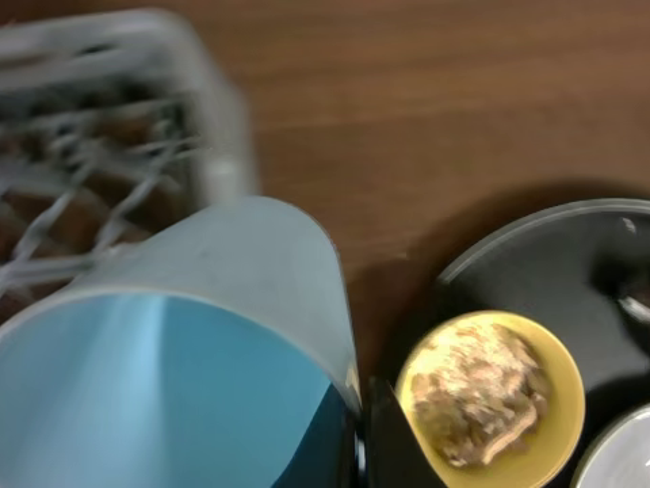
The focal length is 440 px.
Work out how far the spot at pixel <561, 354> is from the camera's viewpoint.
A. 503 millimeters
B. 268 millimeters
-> B.
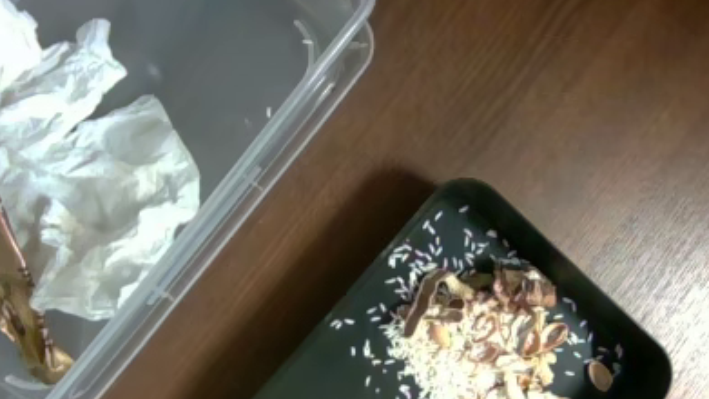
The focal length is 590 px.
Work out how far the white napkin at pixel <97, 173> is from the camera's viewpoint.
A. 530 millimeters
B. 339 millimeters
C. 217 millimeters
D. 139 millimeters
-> B.
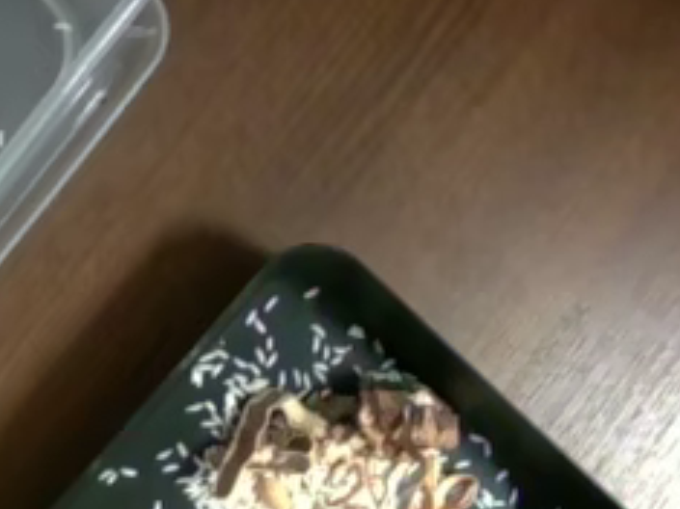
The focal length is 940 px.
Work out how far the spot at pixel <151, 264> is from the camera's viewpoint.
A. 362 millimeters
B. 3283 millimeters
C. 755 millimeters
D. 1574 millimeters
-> A.
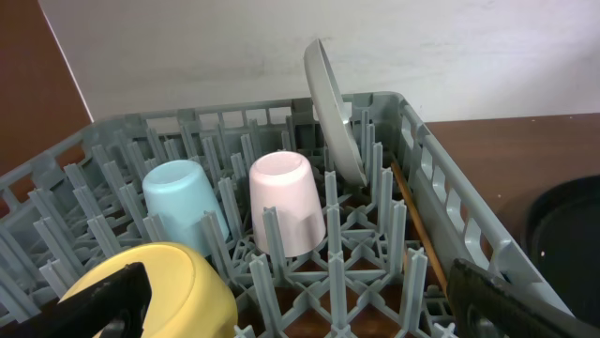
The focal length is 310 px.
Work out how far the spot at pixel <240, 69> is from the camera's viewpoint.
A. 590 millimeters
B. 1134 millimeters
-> A.
